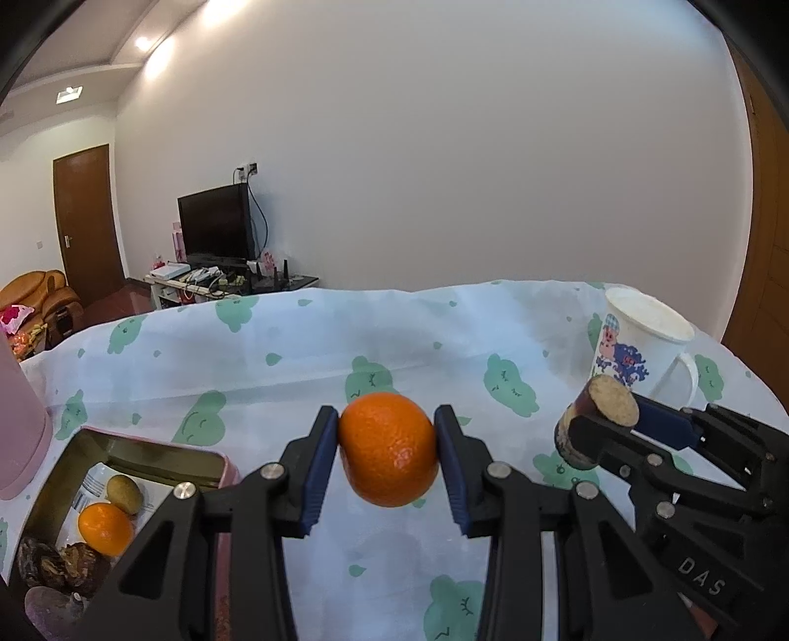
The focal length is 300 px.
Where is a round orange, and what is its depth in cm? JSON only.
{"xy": [387, 437], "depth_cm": 9.8}
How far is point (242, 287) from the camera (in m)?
1.350
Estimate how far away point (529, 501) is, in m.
0.062
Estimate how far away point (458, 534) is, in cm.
14.1
